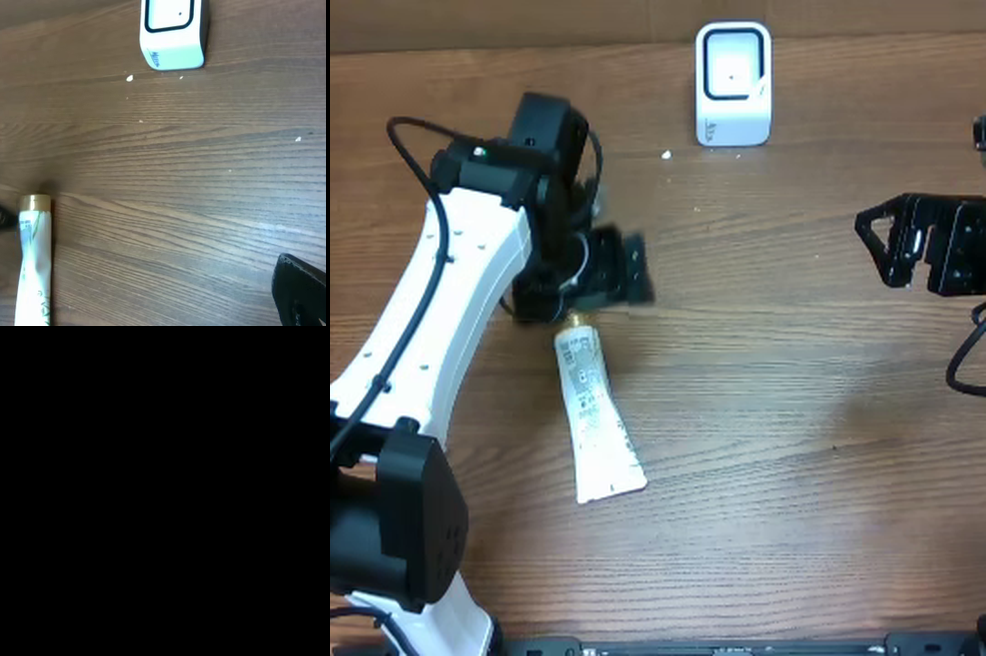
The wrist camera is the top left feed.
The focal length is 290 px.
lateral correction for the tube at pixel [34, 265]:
left: 14 cm
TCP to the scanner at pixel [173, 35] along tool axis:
37 cm
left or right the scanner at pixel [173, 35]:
right
